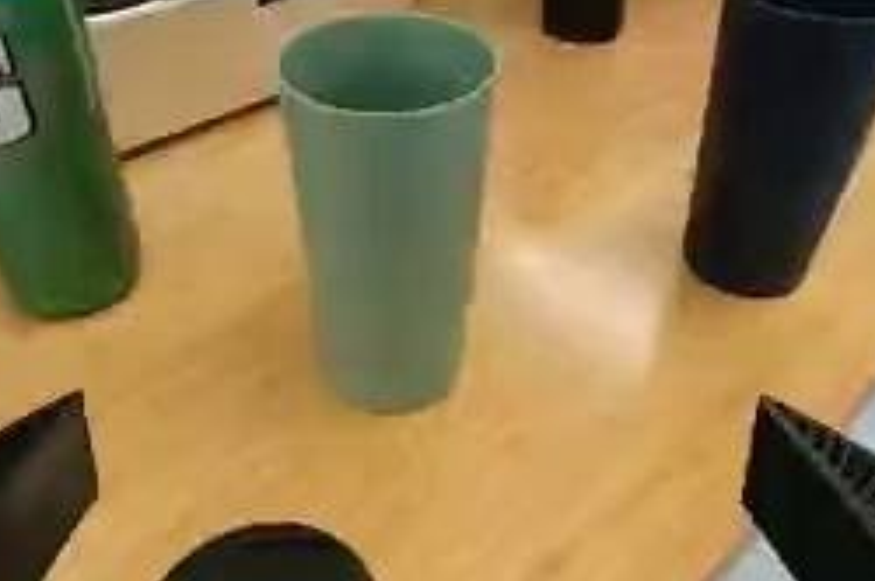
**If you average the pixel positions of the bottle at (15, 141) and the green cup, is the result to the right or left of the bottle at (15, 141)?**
right

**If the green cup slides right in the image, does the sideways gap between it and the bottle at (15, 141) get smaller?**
no

